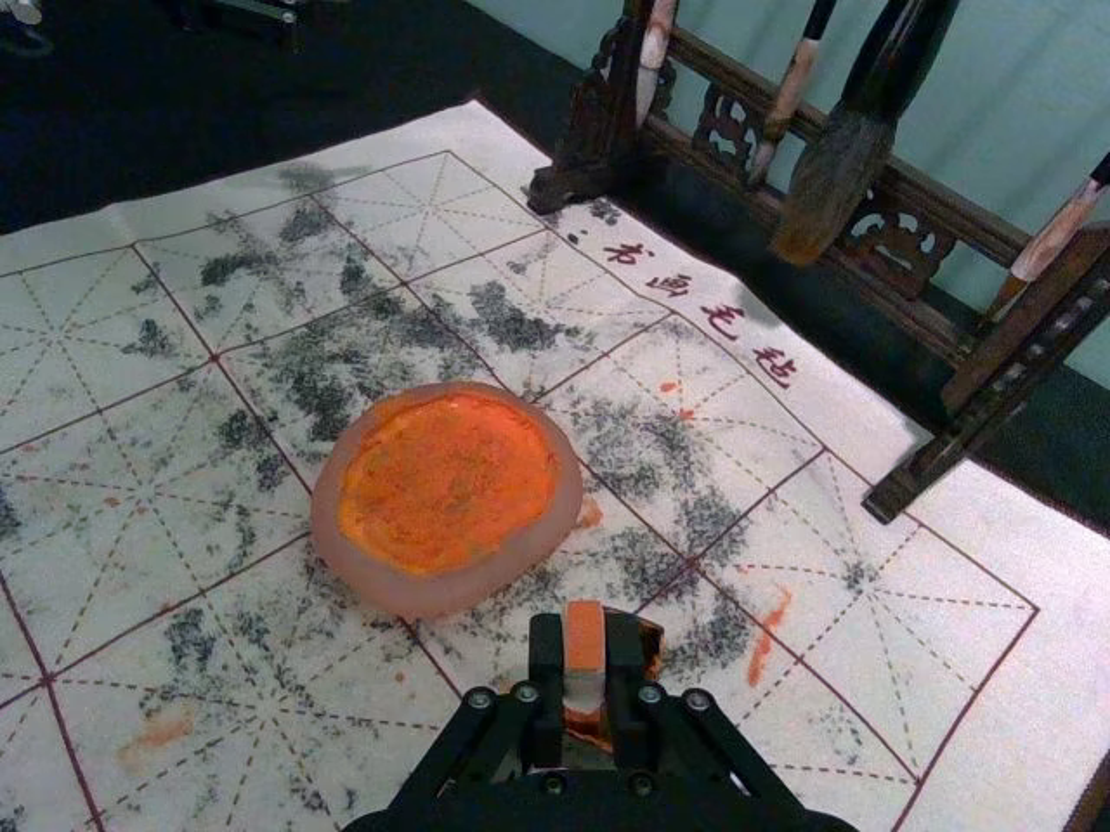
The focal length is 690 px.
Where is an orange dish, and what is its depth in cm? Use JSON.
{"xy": [448, 489], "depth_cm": 26.0}
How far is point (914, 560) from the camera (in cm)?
28.1
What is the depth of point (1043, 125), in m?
0.340
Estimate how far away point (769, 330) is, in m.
0.359
